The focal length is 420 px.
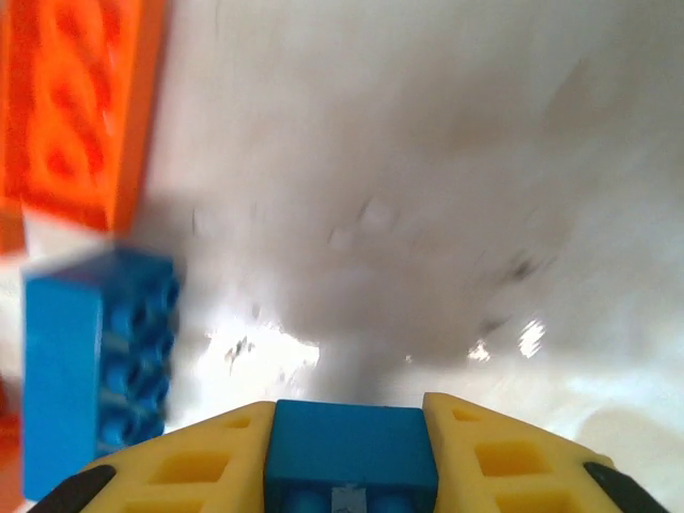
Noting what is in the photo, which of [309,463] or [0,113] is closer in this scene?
[309,463]

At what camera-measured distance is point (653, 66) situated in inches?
3.77

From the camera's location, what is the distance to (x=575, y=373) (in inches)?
4.59

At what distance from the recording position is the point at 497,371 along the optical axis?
0.119 meters

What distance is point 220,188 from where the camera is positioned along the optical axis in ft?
0.375

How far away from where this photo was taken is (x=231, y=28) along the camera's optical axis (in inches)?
4.07

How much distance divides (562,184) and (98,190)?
118mm

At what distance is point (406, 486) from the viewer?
2.76 inches

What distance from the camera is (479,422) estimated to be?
0.253ft

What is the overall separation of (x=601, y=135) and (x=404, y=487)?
0.091 meters

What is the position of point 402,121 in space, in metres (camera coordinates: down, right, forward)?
(-0.035, 0.015, 0.105)

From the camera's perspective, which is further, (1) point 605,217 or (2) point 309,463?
(1) point 605,217

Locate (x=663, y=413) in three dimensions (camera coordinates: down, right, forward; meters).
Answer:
(0.043, 0.090, 0.117)

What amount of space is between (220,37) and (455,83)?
5.9 centimetres

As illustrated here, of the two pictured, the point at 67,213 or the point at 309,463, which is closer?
the point at 309,463

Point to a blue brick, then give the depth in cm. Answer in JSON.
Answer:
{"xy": [351, 436], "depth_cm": 7.8}

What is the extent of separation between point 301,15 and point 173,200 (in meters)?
0.059

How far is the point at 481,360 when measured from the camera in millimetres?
119
